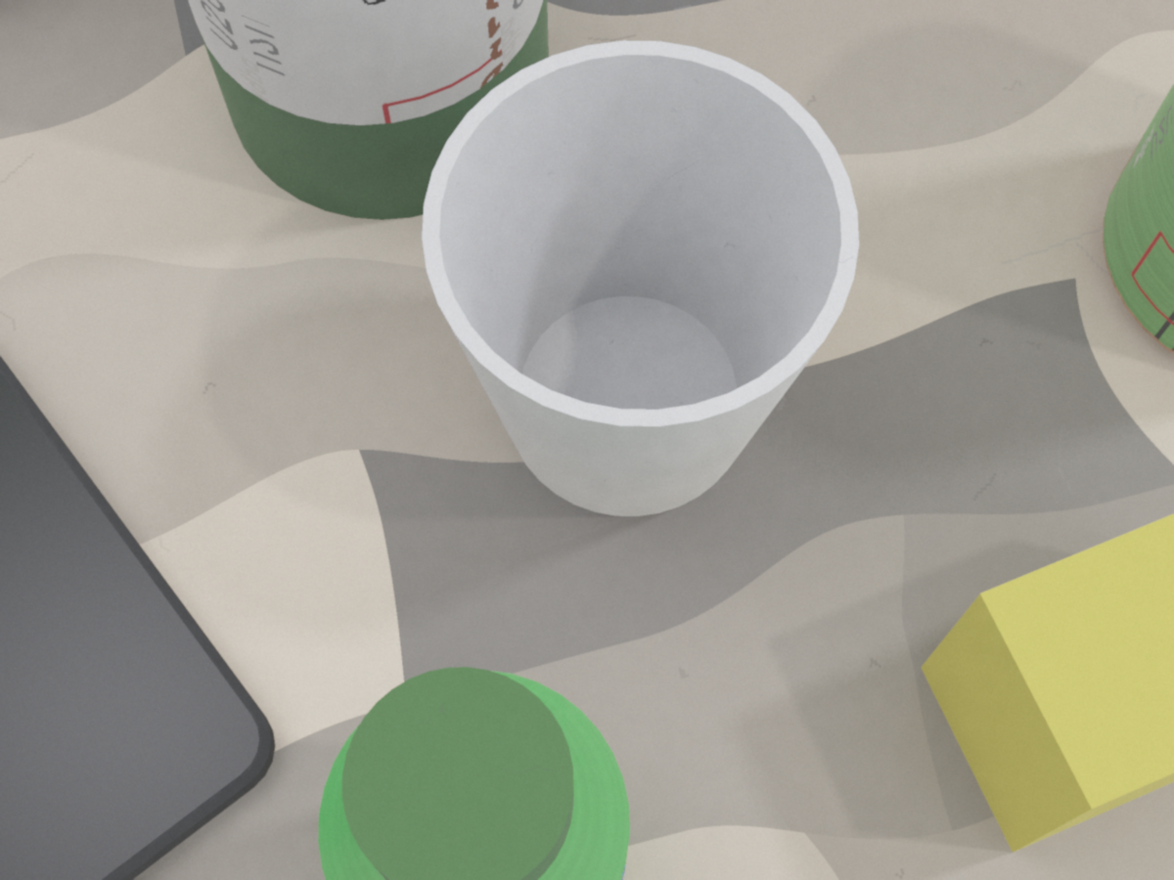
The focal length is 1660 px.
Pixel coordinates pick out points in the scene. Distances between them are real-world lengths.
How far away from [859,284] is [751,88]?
0.09 m

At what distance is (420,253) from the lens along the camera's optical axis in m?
0.38

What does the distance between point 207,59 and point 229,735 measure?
164 mm

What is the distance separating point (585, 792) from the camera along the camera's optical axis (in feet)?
0.77

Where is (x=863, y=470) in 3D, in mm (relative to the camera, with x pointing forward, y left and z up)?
(357, -59, -7)

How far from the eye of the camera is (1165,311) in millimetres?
354

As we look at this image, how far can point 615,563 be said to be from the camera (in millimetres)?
349

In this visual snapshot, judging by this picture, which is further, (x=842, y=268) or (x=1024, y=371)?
(x=1024, y=371)

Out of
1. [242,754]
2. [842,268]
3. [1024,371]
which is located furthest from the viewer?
[1024,371]

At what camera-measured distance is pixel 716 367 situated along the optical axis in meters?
0.36

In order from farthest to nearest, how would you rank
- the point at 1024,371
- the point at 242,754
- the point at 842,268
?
the point at 1024,371
the point at 242,754
the point at 842,268

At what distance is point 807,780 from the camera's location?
13.11 inches

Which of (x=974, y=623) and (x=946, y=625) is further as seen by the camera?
(x=946, y=625)

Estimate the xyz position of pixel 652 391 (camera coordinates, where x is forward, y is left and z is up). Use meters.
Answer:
(0.359, -0.014, 0.010)

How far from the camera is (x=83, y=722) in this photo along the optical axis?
328mm

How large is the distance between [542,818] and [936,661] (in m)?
0.14

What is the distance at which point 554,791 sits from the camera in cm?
21.4

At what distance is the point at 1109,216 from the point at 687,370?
10.1 centimetres

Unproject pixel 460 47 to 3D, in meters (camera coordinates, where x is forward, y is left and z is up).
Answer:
(0.328, 0.025, 0.078)

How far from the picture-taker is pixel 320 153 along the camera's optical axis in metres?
0.35

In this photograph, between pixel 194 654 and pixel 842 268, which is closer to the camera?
pixel 842 268

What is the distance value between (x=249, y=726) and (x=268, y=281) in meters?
0.10

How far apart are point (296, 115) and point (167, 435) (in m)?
0.07
